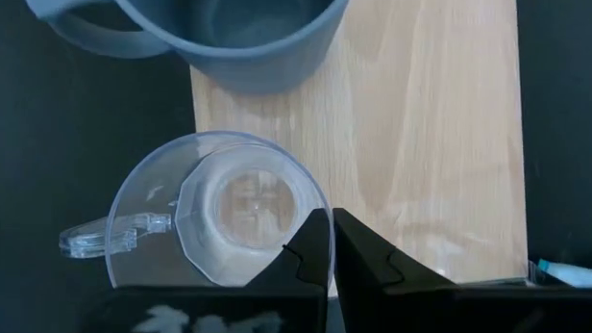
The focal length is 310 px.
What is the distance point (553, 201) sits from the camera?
0.758 feet

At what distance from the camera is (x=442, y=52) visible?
0.620 ft

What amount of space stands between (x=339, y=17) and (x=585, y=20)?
247 mm

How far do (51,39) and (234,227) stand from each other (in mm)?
197

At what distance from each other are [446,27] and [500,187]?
105 mm

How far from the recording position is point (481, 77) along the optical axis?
0.190 metres

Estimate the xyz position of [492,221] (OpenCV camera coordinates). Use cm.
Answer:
(12.7, 3.6, 19.8)

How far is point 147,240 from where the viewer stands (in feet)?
0.394

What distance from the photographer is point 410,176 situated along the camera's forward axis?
192 millimetres

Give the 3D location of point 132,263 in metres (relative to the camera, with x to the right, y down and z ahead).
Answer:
(-0.059, 0.035, 0.111)

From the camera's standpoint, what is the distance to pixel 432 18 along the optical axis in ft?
0.617

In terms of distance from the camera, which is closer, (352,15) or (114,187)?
(352,15)

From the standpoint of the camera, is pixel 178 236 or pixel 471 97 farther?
pixel 471 97

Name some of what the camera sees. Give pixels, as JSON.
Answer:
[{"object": "clear glass cup", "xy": [215, 210]}]

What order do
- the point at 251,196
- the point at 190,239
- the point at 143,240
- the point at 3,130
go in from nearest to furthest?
1. the point at 143,240
2. the point at 190,239
3. the point at 251,196
4. the point at 3,130

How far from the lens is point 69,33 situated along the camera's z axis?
12.2cm

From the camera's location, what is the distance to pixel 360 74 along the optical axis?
7.40 inches

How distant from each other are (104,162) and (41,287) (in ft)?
0.343
